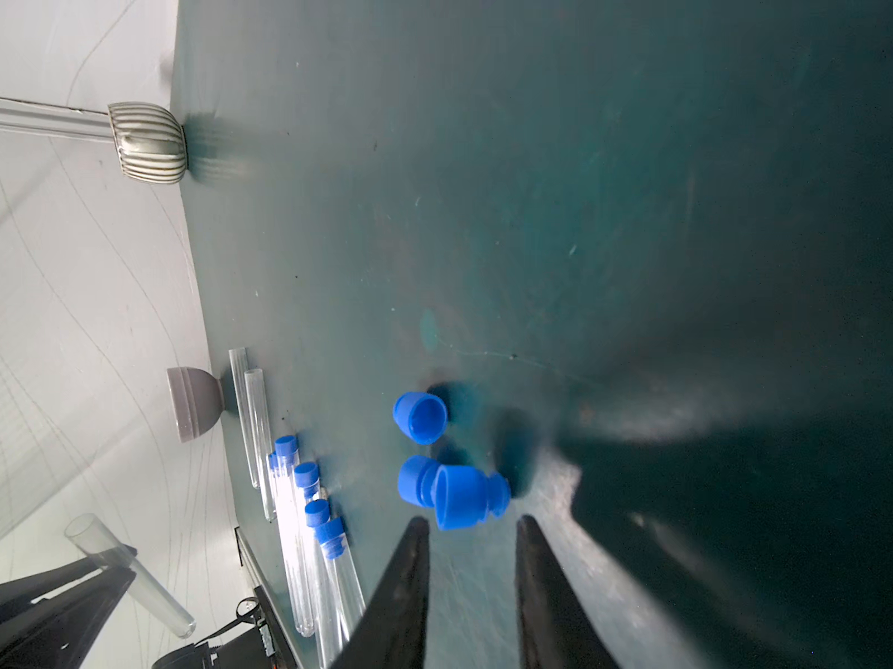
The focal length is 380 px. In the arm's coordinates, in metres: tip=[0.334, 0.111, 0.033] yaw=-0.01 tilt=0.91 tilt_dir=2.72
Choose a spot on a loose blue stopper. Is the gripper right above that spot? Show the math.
Loose blue stopper: pixel (468, 498)
Where the gripper would land: (529, 502)
Error right in the image ≈ -0.007 m
Error up in the image ≈ 0.005 m
Image right, in the arm's axes = (cos(yaw), sin(yaw)) = (cos(-0.01), sin(-0.01)) = (1.000, -0.010)
Image up, in the arm's axes = (-sin(yaw), cos(yaw)) = (0.010, 1.000)
Move = error right × image right + error up × image up = -0.007 × (1.000, -0.010) + 0.005 × (0.010, 1.000) = (-0.007, 0.005) m
Target = tip + move = (0.334, 0.111) + (-0.007, 0.005) = (0.327, 0.116) m
Length of the move = √((-0.007)² + 0.005²) = 0.009 m
Lined up (within 0.02 m)? 0.009 < 0.02, so yes
